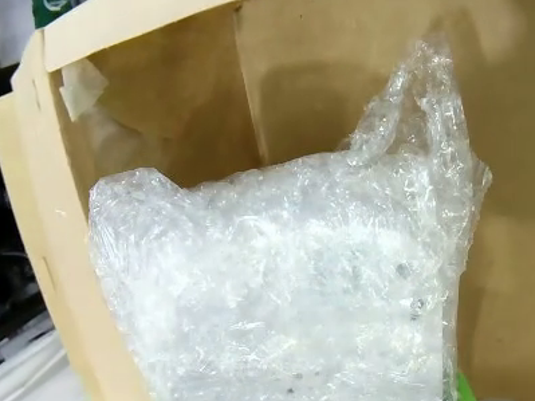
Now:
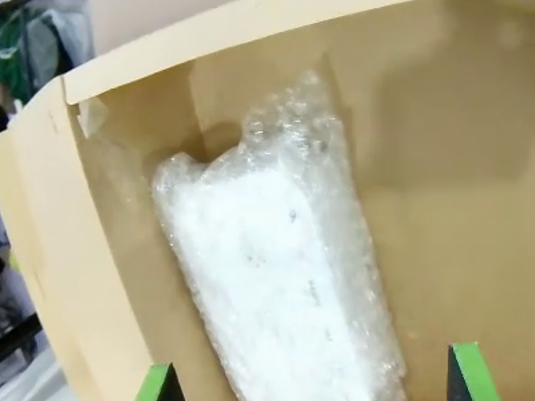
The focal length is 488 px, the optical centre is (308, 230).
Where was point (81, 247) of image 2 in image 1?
[77, 259]
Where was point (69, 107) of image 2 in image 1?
[49, 76]
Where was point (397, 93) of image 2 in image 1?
[529, 80]
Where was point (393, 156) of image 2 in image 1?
[513, 167]
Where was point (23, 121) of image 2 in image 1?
[19, 86]
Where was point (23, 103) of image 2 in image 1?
hidden
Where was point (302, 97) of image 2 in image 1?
[400, 74]
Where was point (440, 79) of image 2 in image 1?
out of view
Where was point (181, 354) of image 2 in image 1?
out of view
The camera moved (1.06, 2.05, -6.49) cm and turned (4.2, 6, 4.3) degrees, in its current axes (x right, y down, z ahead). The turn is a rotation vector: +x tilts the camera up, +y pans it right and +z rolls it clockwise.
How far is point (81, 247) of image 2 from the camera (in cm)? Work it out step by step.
In image 1: (77, 259)
Lens distortion: too large to triangulate
Estimated depth ≈ 21.6 cm
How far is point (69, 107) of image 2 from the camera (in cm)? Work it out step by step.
In image 1: (49, 76)
Lens distortion: too large to triangulate
Estimated depth ≈ 17.6 cm
